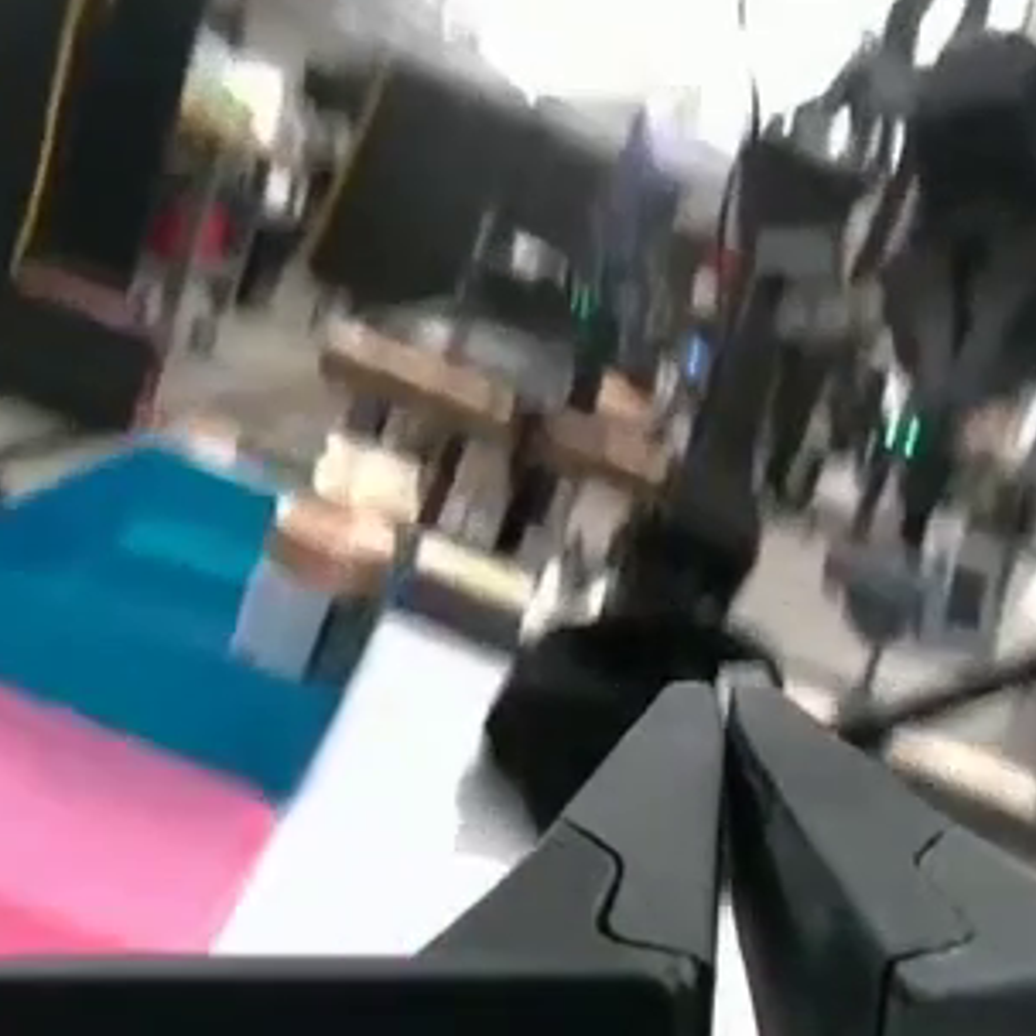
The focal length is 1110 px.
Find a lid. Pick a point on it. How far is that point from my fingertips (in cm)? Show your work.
Where the fingertips would meet: pixel (728, 740), depth ~ 11.0 cm
Lid: pixel (333, 541), depth ~ 50.7 cm
Ahead = object depth - fingertip depth = 50.7 - 11.0 = 39.7 cm
Right of the fingertips ~ -14.4 cm
Down from the fingertips ~ -2.1 cm
Straight-line distance = sqrt(ahead**2 + right**2 + down**2) = sqrt(39.7**2 + (-14.4)**2 + (-2.1)**2) = 42.3 cm
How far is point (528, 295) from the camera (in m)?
3.260
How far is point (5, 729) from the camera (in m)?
0.372
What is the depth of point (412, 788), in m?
0.557
